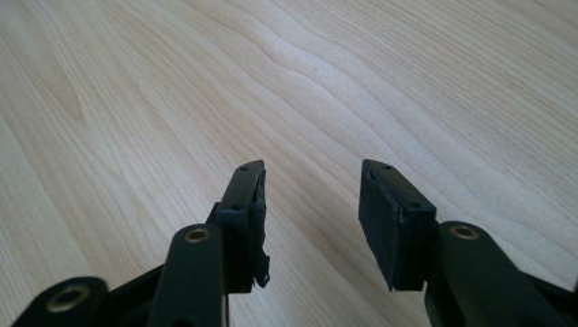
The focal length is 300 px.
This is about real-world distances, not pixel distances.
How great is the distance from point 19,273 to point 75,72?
12.1 centimetres

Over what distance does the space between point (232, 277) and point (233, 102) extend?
112 millimetres

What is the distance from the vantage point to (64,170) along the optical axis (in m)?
0.170

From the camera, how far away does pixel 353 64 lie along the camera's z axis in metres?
0.161

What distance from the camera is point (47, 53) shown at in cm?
19.9

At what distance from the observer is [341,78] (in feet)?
0.524

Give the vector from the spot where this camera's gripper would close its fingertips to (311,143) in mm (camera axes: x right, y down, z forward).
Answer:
(3, -16, 39)

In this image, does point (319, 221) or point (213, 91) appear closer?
point (319, 221)

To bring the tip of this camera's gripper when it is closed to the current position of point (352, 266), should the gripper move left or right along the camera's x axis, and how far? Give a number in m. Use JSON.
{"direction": "right", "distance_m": 0.020}

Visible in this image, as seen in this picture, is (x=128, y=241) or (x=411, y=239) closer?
(x=411, y=239)

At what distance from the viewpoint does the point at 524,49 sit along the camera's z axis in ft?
0.489

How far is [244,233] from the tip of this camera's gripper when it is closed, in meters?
0.047

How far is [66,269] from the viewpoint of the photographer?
0.500 feet

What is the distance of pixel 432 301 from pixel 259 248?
1.71 inches

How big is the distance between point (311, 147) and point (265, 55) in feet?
0.209

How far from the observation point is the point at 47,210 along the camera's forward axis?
16.4 centimetres

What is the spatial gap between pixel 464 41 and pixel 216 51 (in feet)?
0.453

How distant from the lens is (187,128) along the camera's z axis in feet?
0.541

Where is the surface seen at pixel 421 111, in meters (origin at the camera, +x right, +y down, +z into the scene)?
(0.067, -0.026, 0.148)

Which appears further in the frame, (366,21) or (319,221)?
(366,21)

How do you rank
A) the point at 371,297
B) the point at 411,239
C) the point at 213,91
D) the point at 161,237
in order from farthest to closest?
the point at 213,91 > the point at 161,237 > the point at 371,297 > the point at 411,239

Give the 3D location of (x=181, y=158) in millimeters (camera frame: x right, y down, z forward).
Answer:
(-58, -2, 160)

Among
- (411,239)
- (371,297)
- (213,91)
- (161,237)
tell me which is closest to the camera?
(411,239)

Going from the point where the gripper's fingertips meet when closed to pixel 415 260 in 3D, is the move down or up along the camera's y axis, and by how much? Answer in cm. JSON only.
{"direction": "down", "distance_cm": 1.7}

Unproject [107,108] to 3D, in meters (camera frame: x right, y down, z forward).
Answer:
(-0.110, -0.033, 0.178)

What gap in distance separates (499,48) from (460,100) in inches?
1.43

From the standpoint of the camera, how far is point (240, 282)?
2.92 inches
